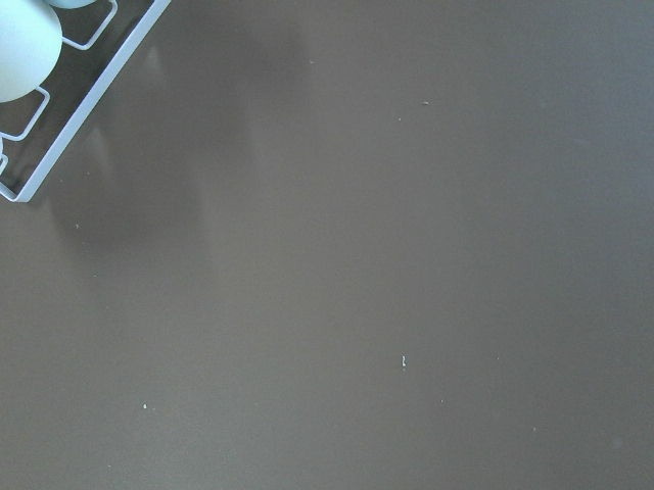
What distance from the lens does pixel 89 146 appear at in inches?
14.61

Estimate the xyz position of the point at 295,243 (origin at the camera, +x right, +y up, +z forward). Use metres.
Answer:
(-0.024, 0.003, 0.361)

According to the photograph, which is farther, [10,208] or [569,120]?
[10,208]

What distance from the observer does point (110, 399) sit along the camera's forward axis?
1.238ft

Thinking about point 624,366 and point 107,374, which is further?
point 107,374

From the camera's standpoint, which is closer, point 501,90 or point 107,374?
point 501,90

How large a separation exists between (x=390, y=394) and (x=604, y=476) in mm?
167

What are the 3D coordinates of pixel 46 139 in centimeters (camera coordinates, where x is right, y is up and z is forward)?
(-21.9, 8.5, 37.0)

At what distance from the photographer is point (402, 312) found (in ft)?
1.17

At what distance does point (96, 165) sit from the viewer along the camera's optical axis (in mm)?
371

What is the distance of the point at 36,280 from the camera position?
1.243 ft

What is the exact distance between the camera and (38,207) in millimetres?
376

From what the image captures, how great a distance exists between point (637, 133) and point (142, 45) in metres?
0.37

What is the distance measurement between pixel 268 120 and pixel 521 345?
0.25 metres

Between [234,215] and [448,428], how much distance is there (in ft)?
0.75

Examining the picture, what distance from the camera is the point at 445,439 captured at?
1.169ft

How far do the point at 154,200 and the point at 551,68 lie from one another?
0.31 m

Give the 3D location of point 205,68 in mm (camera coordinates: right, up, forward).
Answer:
(-92, 136, 361)

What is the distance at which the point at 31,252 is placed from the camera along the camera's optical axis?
0.38 m

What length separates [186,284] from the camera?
369 millimetres

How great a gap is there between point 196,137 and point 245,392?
20.0 centimetres
